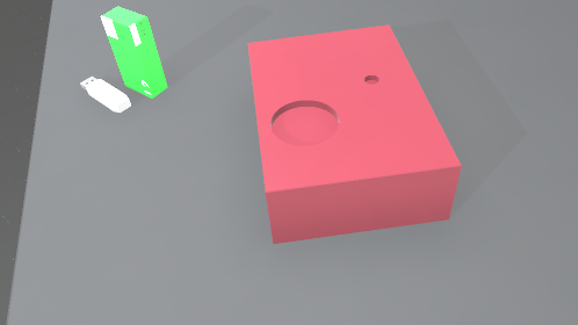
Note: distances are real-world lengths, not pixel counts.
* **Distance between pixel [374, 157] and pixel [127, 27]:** 20.1 cm
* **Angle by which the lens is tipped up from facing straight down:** 44 degrees
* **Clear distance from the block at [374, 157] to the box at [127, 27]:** 7.3 cm
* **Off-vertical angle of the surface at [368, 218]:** 0 degrees
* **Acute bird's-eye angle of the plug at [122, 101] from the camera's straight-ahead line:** 45 degrees
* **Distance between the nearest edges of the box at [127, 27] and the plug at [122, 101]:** 1.1 cm
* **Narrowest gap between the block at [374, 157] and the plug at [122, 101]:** 9.7 cm
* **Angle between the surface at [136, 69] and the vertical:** 1 degree
